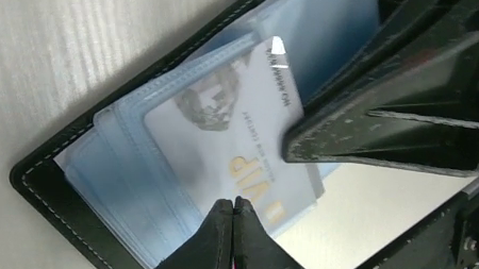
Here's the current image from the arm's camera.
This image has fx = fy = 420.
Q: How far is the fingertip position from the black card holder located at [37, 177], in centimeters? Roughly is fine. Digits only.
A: 7
